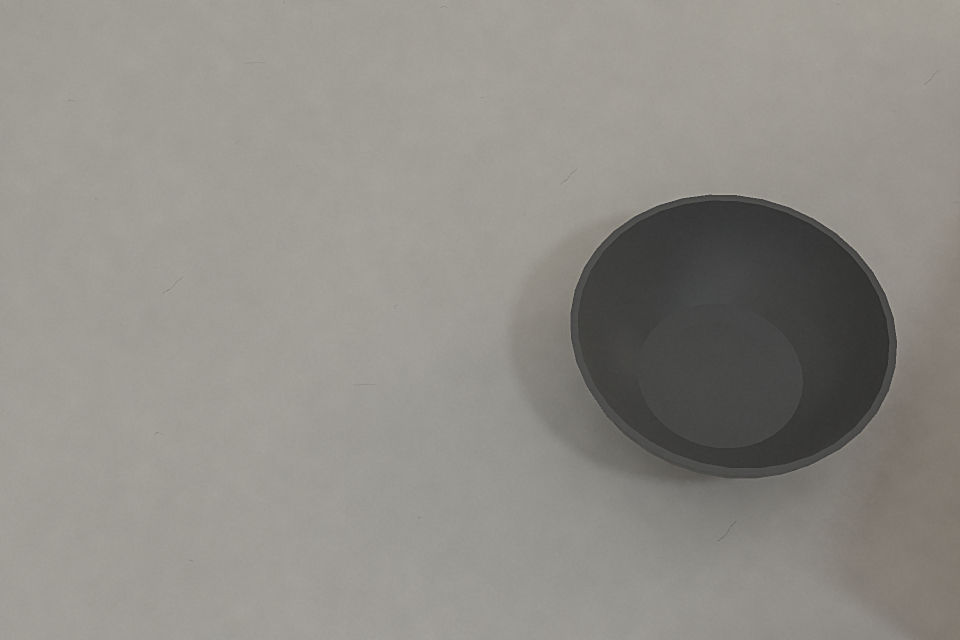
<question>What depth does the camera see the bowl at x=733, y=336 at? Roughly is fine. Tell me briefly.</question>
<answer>From the lens, the bowl at x=733, y=336 is about 27 inches away.</answer>
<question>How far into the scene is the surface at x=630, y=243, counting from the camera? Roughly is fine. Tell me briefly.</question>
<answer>In this image, the depth of the surface at x=630, y=243 is roughly 26 inches.</answer>
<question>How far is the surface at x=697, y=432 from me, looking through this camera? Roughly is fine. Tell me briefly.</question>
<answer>The surface at x=697, y=432 has a depth from the camera of 26 inches.</answer>
